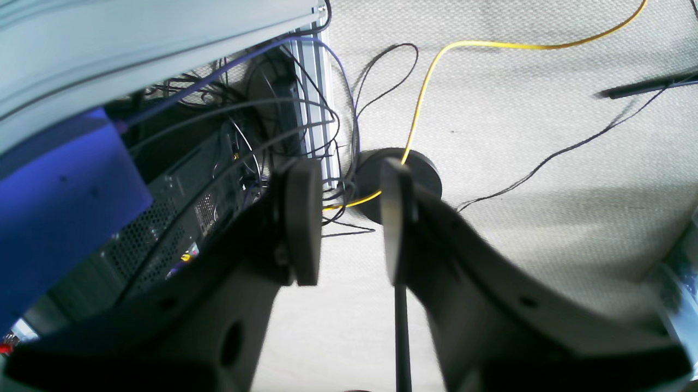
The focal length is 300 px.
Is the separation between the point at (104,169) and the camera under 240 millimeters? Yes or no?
yes
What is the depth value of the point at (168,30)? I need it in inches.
6.5 inches
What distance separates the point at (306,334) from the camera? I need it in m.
1.215 meters
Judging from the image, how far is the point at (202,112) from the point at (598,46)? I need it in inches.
31.0 inches
